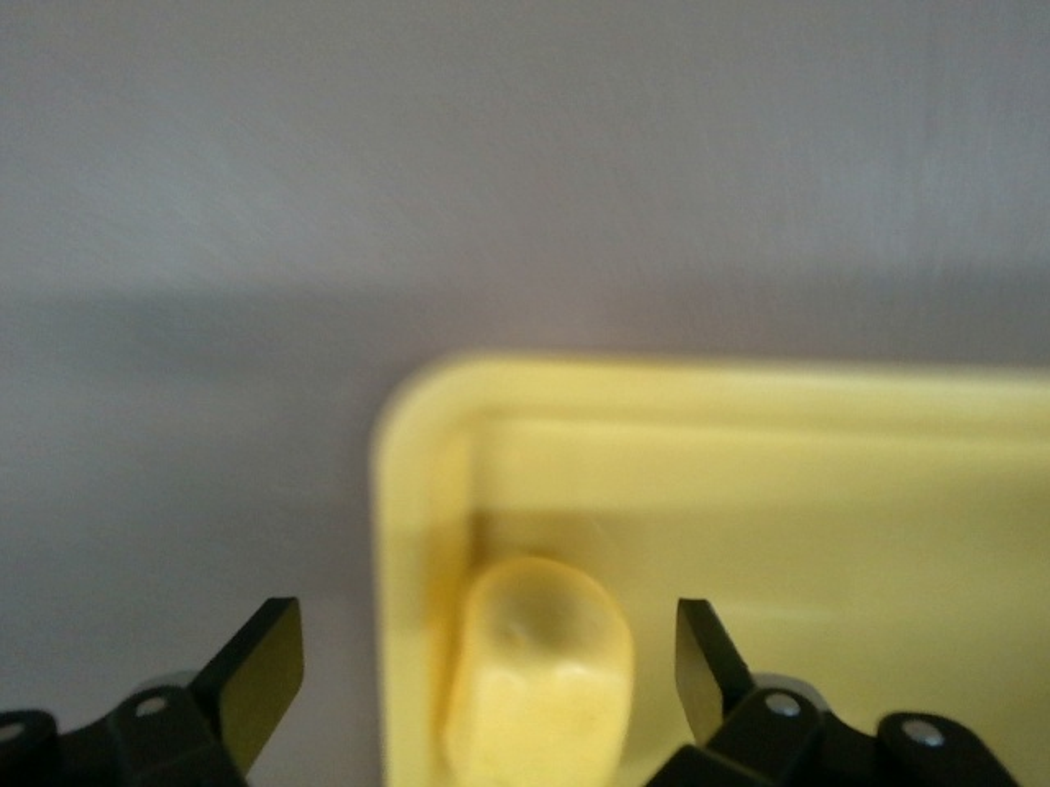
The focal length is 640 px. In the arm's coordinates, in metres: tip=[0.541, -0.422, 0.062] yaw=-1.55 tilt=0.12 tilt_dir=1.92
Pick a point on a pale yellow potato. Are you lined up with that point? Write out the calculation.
Pale yellow potato: at (537, 671)
Spot straight below the gripper: (522, 547)
Offset right in the picture ≈ 0.008 m
Offset up in the picture ≈ -0.027 m
Picture right, in the arm's axes = (cos(yaw), sin(yaw)) = (cos(-1.55), sin(-1.55)) = (0.021, -1.000)
Picture up, in the arm's axes = (-sin(yaw), cos(yaw)) = (1.000, 0.021)
Move = offset right × picture right + offset up × picture up = 0.008 × (0.021, -1.000) + (-0.027) × (1.000, 0.021) = (-0.027, -0.009) m
Target = tip + move = (0.541, -0.422) + (-0.027, -0.009) = (0.514, -0.431) m
Length of the move = √((-0.027)² + (-0.009)²) = 0.028 m
Lined up (within 0.02 m)? 0.028 ≥ 0.02, so no
